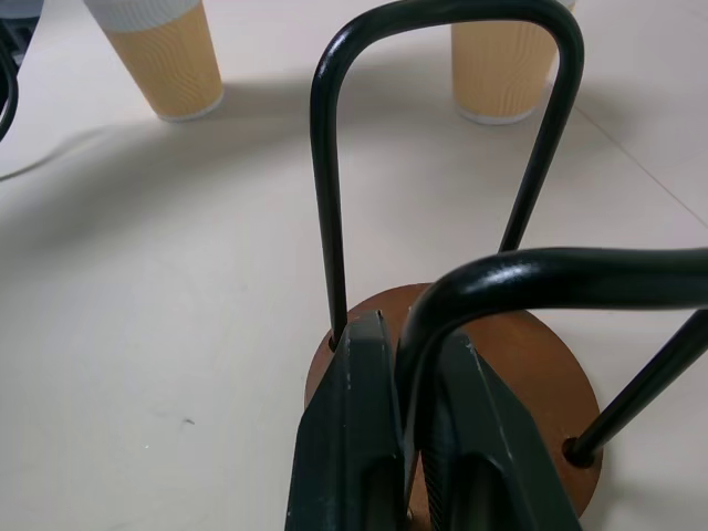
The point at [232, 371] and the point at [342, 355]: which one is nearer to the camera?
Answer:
the point at [342, 355]
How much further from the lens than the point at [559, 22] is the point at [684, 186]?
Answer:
about 0.153 m
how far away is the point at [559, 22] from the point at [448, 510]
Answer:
about 0.089 m
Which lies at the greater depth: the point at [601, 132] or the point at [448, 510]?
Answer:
the point at [601, 132]
